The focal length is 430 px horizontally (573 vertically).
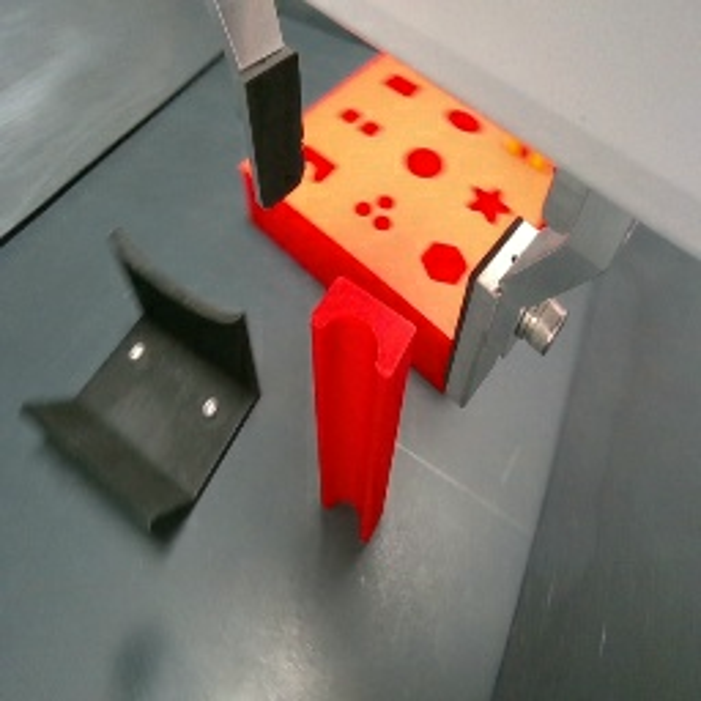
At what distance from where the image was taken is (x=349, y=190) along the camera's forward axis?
0.37m

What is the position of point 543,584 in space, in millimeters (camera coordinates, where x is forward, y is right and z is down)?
(255, 121, 106)

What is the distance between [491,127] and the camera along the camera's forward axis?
41.3cm

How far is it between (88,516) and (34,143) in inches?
12.07

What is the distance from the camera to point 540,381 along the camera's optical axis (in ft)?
1.12

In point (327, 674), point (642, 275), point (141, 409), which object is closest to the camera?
point (327, 674)

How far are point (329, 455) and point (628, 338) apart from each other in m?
0.24

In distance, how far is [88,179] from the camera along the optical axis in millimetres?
451

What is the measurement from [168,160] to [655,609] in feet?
1.64

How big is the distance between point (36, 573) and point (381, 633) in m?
0.22

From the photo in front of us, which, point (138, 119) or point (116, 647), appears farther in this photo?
point (138, 119)

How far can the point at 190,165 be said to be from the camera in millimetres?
463

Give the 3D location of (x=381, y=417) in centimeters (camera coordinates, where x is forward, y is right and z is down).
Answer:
(18.1, 1.7, 2.1)

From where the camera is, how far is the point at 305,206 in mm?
357

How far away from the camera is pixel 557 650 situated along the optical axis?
22.8cm

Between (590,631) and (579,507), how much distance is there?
0.06 metres

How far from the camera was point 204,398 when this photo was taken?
0.32 m

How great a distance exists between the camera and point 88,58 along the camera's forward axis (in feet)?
1.52

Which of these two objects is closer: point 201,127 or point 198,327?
point 198,327

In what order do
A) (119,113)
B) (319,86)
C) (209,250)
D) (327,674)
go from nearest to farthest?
(327,674)
(209,250)
(119,113)
(319,86)

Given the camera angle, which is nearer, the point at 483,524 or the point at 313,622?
the point at 313,622

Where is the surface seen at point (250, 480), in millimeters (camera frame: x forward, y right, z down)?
(302, -65, 69)

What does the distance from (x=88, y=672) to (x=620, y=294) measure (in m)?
0.43
